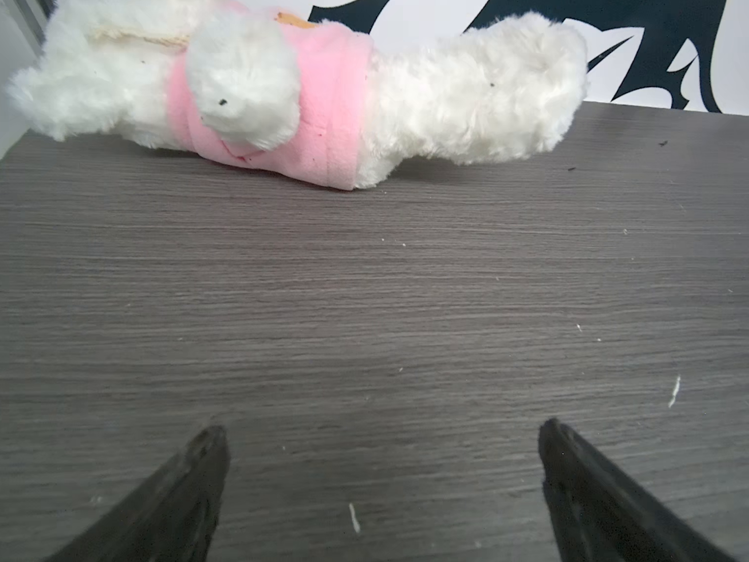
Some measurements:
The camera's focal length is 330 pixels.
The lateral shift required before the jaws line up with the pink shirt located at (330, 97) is 0.03 m left.
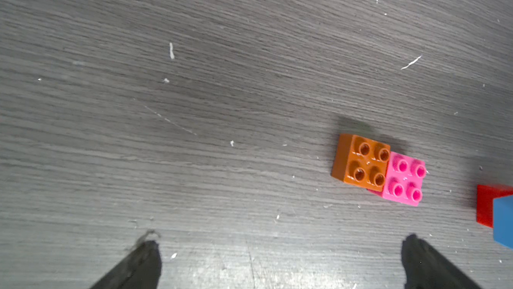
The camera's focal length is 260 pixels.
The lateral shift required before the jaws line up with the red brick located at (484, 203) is 0.18 m right.
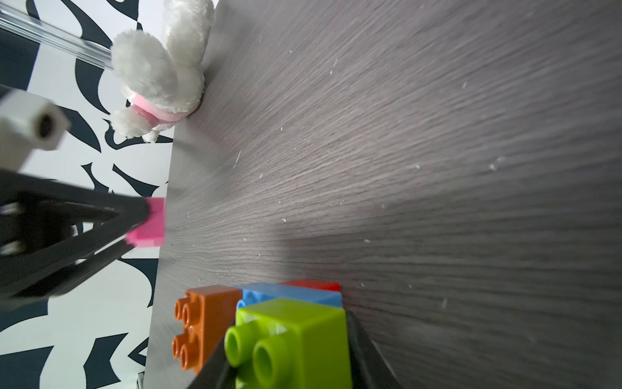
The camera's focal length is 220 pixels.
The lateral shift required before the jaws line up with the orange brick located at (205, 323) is 0.04 m left.
